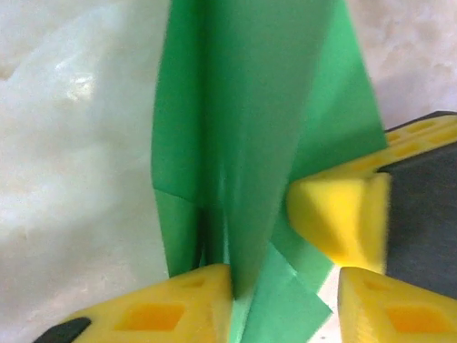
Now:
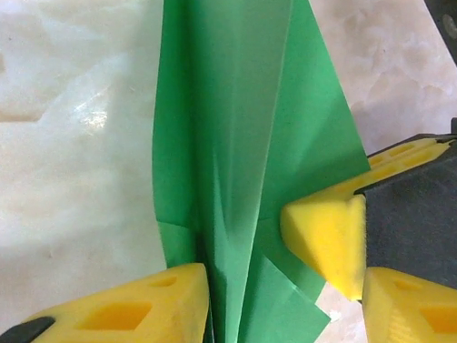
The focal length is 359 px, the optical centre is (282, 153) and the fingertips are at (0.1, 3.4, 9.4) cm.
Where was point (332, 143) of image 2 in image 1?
[347, 116]
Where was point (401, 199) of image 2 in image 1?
[430, 179]
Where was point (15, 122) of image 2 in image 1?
out of view
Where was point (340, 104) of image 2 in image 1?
[358, 75]
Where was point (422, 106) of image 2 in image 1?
[430, 85]
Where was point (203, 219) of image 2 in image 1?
[210, 194]
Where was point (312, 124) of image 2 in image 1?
[328, 94]
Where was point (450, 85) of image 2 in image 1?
out of view
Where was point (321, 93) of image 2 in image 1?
[337, 62]
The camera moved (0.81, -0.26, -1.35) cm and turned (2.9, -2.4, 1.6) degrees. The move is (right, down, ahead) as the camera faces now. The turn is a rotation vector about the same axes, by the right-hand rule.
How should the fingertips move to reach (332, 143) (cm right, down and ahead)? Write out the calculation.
Match in image 1: (347, 116)
Lens distortion: small
Without the rotation = (347, 116) rotated by (-2.9, 2.4, -1.6) degrees = (362, 132)
Disparity in x = 362 - 332 = 30 px
Pixels from centre = 362 - 282 = 80 px
Depth = (focal length × move right - pixels from centre × move ahead) / disparity = (359 × 0.81 - 80 × (-1.35)) / 30 = (290.79 - (-108)) / 30 = 398.79 / 30 = 13.3 cm
Right of the camera = (x - centre x) × depth / focal length = (332 - 282) × 13.3 / 359 = 1.9 cm
Down from the camera = (y - centre y) × depth / focal length = (143 - 153) × 13.3 / 359 = -0.4 cm
Offset = (right, down, depth) - fingertips = (1.9, -0.4, 13.3) - (0.1, 3.4, 9.4) = (1.8, -3.8, 3.9) cm
Between the fingers? no
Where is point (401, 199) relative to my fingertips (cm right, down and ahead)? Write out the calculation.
Match in image 1: (430, 179)
Lens distortion: small
Without the rotation = (430, 179) rotated by (-2.9, 2.4, -1.6) degrees = (450, 194)
Disparity in x = 450 - 401 = 49 px
Pixels from centre = 450 - 282 = 168 px
Depth = (focal length × move right - pixels from centre × move ahead) / disparity = (359 × 0.81 - 168 × (-1.35)) / 49 = (290.79 - (-226.8)) / 49 = 517.59 / 49 = 10.6 cm
Right of the camera = (x - centre x) × depth / focal length = (401 - 282) × 10.6 / 359 = 3.5 cm
Down from the camera = (y - centre y) × depth / focal length = (199 - 153) × 10.6 / 359 = 1.4 cm
Offset = (right, down, depth) - fingertips = (3.5, 1.4, 10.6) - (0.1, 3.4, 9.4) = (3.4, -2.0, 1.2) cm
Between the fingers? no
